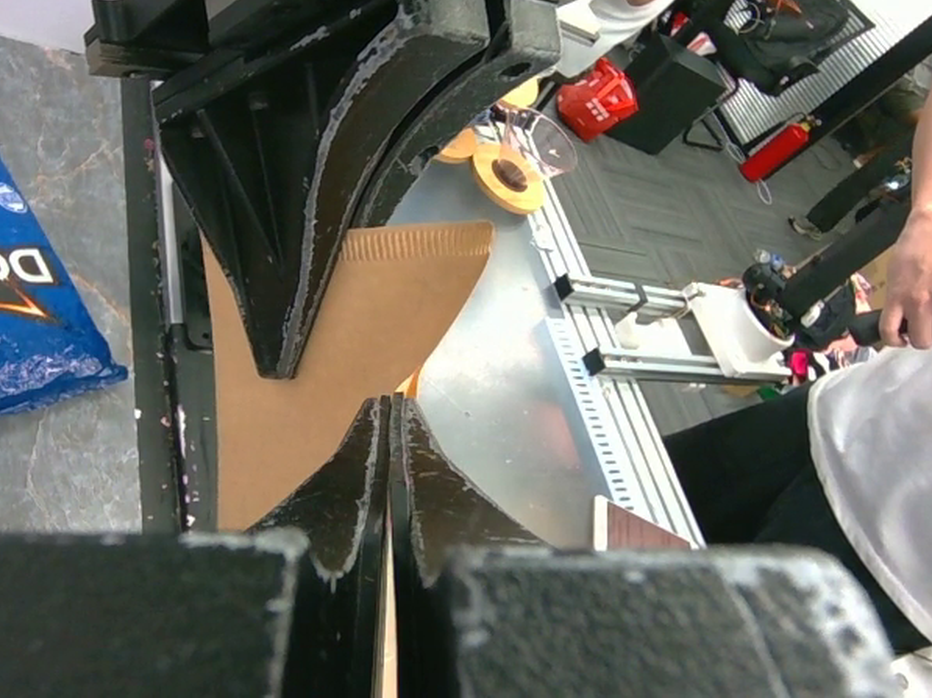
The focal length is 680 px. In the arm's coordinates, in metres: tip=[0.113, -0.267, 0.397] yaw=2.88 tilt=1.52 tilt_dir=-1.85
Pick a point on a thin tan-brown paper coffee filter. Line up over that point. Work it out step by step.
Thin tan-brown paper coffee filter: at (408, 272)
Going straight down, the gripper lands at: (119, 679)
Gap right in the picture ≈ 0.002 m
Gap up in the picture ≈ 0.037 m
Picture right, in the arm's axes = (cos(yaw), sin(yaw)) = (cos(2.88), sin(2.88)) = (-0.966, 0.259)
Picture up, in the arm's axes = (-sin(yaw), cos(yaw)) = (-0.259, -0.966)
Move = gap right × picture right + gap up × picture up = 0.002 × (-0.966, 0.259) + 0.037 × (-0.259, -0.966) = (-0.012, -0.035) m
Goal = tip + move = (0.113, -0.267) + (-0.012, -0.035) = (0.101, -0.302) m
Length of the move = √((-0.012)² + (-0.035)²) = 0.037 m
Lined up before moving (within 0.02 m)? 0.037 ≥ 0.02, so no
